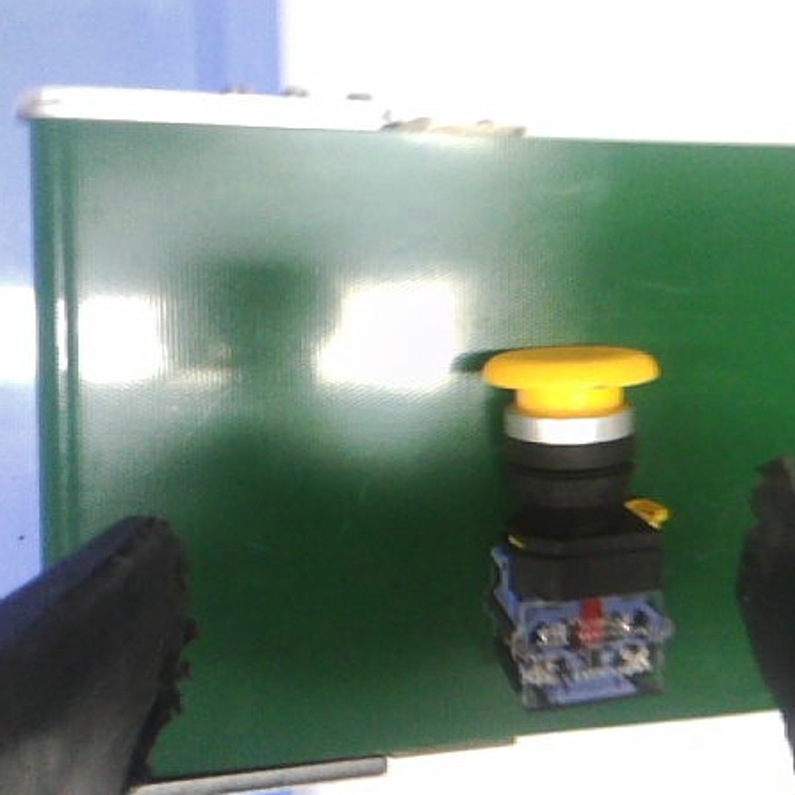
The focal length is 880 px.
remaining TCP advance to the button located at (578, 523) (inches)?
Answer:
2.7 inches from the fingertips.
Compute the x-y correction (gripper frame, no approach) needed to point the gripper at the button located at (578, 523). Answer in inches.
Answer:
You'd move 1.0 inches to the right and 1.0 inches down.
